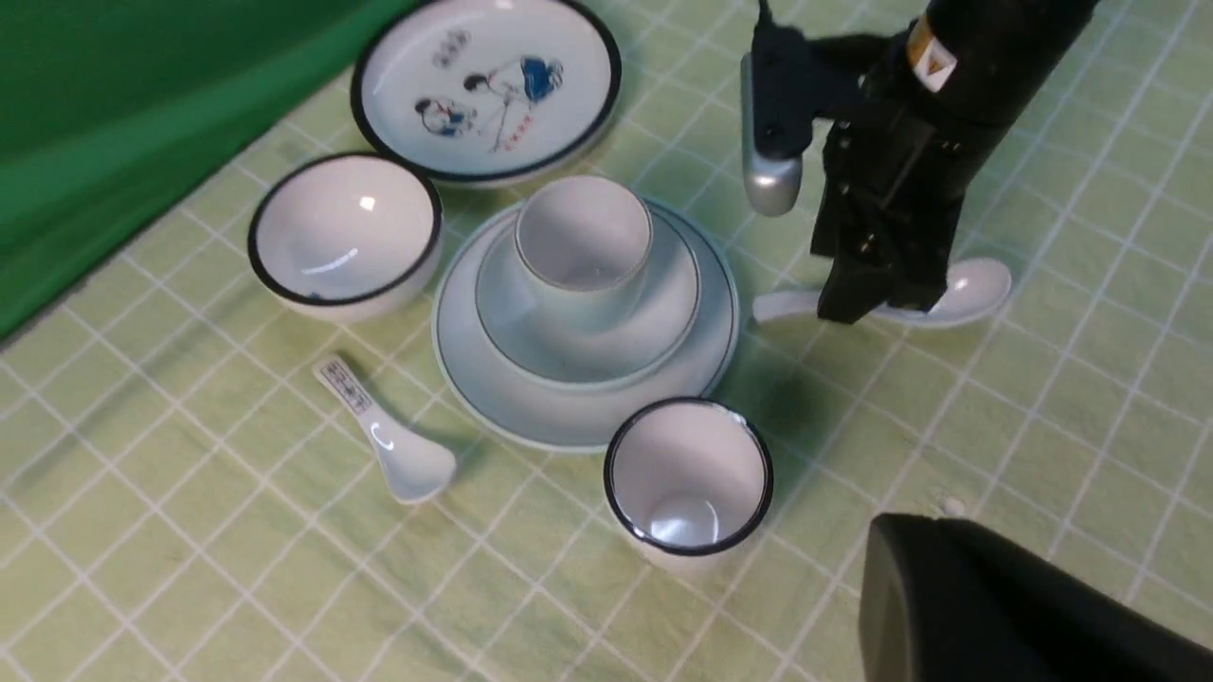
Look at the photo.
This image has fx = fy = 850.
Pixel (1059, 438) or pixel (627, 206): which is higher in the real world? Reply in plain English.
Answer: It's pixel (627, 206).
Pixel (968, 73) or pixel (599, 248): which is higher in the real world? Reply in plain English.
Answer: Pixel (968, 73) is higher.
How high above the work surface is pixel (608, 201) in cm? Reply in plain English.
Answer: It's 8.4 cm up.
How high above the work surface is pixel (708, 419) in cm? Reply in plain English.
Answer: Its height is 6.9 cm.
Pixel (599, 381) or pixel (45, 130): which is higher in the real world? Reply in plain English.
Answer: Pixel (45, 130) is higher.
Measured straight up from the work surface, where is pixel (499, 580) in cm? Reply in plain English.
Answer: Its height is 0.0 cm.
